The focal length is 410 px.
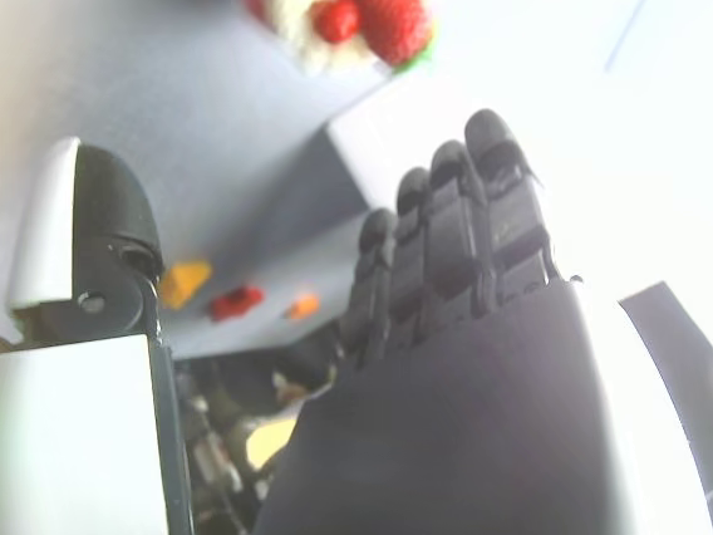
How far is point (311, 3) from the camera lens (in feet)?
0.40

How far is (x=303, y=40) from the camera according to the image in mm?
130

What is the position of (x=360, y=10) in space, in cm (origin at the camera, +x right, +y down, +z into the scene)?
(0.1, -7.6, 12.4)

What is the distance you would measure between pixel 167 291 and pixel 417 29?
0.957 ft

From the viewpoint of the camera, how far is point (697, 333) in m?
0.48

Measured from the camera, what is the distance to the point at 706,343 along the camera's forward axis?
0.48m

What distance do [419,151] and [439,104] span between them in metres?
0.03

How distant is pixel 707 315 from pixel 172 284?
1.925 feet

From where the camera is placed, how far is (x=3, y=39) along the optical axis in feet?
0.45

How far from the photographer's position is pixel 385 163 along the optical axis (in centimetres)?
24.2

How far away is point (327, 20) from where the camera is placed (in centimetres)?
12.3

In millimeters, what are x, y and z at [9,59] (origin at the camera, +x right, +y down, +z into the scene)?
(-116, -70, 143)

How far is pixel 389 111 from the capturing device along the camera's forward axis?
247 mm

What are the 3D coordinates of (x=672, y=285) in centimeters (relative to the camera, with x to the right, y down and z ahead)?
(39.3, 2.3, 49.2)

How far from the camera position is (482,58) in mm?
239
